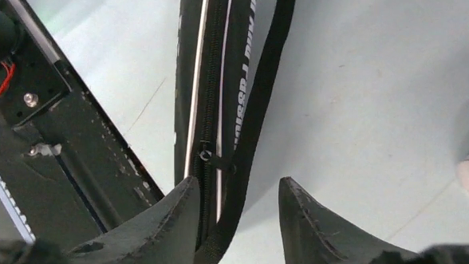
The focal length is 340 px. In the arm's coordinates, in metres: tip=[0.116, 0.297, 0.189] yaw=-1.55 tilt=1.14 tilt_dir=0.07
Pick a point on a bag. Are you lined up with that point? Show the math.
Bag: at (218, 125)
Where the gripper would land if lowered straight down: (262, 210)
Error right in the image ≈ -0.020 m
Error up in the image ≈ 0.046 m
Image right, in the arm's axes = (cos(yaw), sin(yaw)) = (cos(-1.55), sin(-1.55)) = (0.021, -1.000)
Image up, in the arm's axes = (-sin(yaw), cos(yaw)) = (1.000, 0.021)
Move = error right × image right + error up × image up = -0.020 × (0.021, -1.000) + 0.046 × (1.000, 0.021) = (0.046, 0.021) m
Target = tip + move = (0.116, 0.297) + (0.046, 0.021) = (0.162, 0.318) m
Length of the move = √(0.046² + 0.021²) = 0.051 m
Lined up (within 0.02 m)? 0.051 ≥ 0.02, so no
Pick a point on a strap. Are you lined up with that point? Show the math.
Strap: at (212, 250)
Where the gripper would land if lowered straight down: (262, 210)
Error right in the image ≈ -0.028 m
Error up in the image ≈ -0.031 m
Image right, in the arm's axes = (cos(yaw), sin(yaw)) = (cos(-1.55), sin(-1.55)) = (0.021, -1.000)
Image up, in the arm's axes = (-sin(yaw), cos(yaw)) = (1.000, 0.021)
Move = error right × image right + error up × image up = -0.028 × (0.021, -1.000) + (-0.031) × (1.000, 0.021) = (-0.032, 0.027) m
Target = tip + move = (0.116, 0.297) + (-0.032, 0.027) = (0.084, 0.324) m
Length of the move = √((-0.032)² + 0.027²) = 0.042 m
Lined up (within 0.02 m)? 0.042 ≥ 0.02, so no
